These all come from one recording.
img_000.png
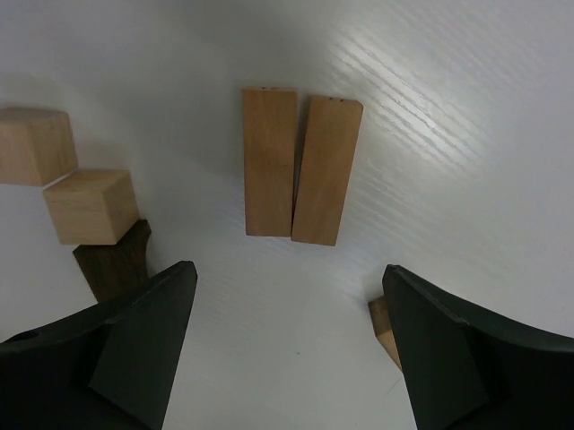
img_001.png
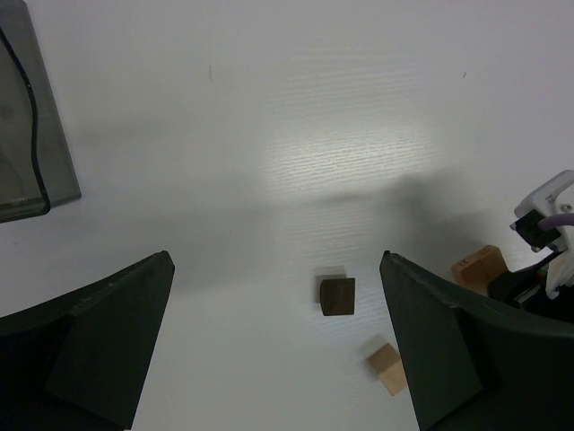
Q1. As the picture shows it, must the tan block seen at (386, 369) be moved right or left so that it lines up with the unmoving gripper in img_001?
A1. left

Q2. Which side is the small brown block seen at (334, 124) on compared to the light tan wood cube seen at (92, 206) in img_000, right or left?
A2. right

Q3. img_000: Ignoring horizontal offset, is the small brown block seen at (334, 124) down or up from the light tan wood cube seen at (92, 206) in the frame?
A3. up

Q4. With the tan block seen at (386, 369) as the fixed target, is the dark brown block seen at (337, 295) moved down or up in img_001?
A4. down

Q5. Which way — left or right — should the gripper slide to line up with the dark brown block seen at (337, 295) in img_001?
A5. right

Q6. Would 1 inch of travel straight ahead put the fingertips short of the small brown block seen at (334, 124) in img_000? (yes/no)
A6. yes

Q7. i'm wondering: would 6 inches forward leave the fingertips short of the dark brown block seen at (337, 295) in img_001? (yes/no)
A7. no

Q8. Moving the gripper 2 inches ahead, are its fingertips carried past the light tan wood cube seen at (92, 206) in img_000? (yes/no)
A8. yes

